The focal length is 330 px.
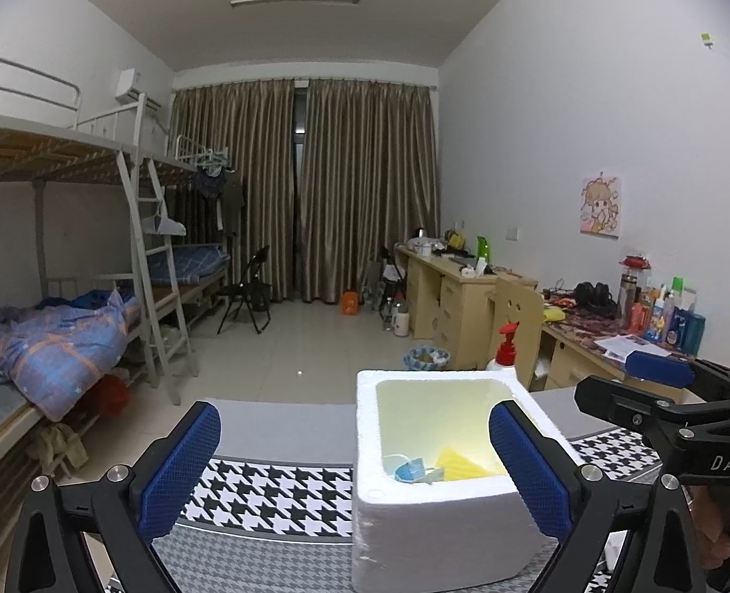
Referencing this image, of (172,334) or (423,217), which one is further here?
(423,217)

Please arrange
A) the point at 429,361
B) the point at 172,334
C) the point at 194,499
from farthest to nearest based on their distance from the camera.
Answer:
the point at 172,334
the point at 429,361
the point at 194,499

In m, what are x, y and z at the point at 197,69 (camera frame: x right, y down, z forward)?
(-2.119, -2.961, 3.043)

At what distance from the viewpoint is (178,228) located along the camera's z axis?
66.84 inches

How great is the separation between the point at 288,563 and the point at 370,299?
11.153 feet

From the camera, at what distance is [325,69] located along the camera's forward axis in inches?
129.11

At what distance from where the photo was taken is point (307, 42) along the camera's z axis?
2861 mm

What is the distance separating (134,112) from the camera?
2404 mm

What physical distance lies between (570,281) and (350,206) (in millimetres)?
2690

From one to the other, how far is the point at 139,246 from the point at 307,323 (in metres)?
1.943

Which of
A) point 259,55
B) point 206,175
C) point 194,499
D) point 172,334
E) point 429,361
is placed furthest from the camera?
point 259,55

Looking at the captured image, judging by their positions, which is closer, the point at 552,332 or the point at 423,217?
the point at 552,332

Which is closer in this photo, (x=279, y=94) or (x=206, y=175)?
(x=206, y=175)

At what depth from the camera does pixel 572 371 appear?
91.4cm

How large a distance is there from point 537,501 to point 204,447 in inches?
4.11

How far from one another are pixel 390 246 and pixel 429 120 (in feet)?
5.544

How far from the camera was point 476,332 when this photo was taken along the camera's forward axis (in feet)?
6.261

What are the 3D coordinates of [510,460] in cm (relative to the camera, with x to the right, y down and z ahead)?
(4.8, 5.2, 8.8)

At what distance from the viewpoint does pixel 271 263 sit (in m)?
3.740

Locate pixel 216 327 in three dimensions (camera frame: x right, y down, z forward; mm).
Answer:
(-1421, 289, 2905)

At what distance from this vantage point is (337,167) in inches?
140.92

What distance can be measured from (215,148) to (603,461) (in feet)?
13.751

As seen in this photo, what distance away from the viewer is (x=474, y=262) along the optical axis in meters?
2.430
